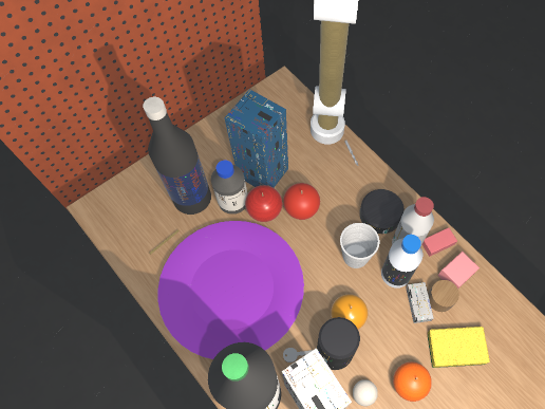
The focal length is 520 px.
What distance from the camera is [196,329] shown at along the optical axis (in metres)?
0.94

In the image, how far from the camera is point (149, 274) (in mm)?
1004

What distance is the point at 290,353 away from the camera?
92.0cm

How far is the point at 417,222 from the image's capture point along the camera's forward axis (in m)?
0.87

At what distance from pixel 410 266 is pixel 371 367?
196 mm

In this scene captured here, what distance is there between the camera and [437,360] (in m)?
0.88

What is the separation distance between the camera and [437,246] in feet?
3.20

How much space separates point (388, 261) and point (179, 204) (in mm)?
410

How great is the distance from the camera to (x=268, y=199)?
0.99 metres

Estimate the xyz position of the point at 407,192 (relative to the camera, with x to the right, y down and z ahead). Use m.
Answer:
(0.276, -0.024, 1.052)

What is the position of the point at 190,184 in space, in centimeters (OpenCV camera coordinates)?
(-14.4, -3.5, 95.5)

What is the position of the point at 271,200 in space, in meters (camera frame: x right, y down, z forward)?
(0.000, -0.007, 0.990)

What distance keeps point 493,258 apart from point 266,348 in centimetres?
118.6

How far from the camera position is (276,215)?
100.5 centimetres

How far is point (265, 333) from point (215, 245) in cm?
19.6

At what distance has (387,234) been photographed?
39.94 inches

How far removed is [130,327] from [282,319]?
970 mm
